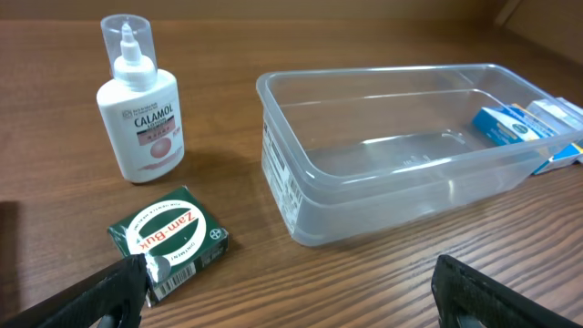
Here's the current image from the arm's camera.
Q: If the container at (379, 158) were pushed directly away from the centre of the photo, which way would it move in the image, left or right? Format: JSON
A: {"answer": "right"}
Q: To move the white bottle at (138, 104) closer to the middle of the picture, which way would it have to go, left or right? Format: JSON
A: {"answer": "right"}
